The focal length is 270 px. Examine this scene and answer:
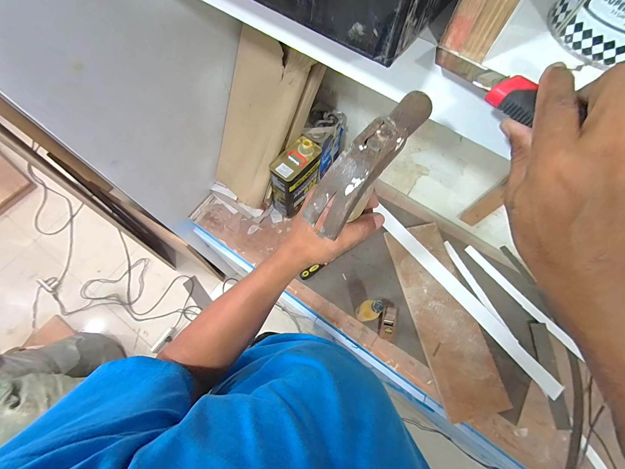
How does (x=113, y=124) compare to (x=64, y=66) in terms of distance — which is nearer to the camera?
(x=64, y=66)

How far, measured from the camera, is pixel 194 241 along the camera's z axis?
111.2 centimetres

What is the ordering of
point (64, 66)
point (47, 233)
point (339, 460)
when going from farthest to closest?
point (47, 233), point (64, 66), point (339, 460)

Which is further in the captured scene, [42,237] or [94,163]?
[42,237]

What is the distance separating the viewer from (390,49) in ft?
0.678

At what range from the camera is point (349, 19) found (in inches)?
8.14

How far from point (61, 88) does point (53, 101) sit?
1.16 inches

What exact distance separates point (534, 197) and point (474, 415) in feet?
2.950

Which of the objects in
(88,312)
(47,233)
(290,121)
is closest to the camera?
(290,121)

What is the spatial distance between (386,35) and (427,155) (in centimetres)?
75.0

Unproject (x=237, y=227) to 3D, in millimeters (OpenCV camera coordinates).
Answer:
(-280, -26, 1026)

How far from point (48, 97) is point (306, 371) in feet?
2.165

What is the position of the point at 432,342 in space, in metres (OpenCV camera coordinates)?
(0.383, 0.343, 0.871)

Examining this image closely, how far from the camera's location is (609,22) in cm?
20.7

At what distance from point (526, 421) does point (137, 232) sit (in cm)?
200.6

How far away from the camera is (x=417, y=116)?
20.7 centimetres

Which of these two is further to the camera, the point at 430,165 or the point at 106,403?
the point at 430,165

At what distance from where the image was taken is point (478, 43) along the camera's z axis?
217 millimetres

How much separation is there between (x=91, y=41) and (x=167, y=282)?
1.547 m

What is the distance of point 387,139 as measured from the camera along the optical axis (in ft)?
0.633

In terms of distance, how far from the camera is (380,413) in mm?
308

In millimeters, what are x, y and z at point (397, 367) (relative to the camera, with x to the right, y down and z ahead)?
(269, 419, 864)

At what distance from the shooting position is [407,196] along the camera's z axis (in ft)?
3.606
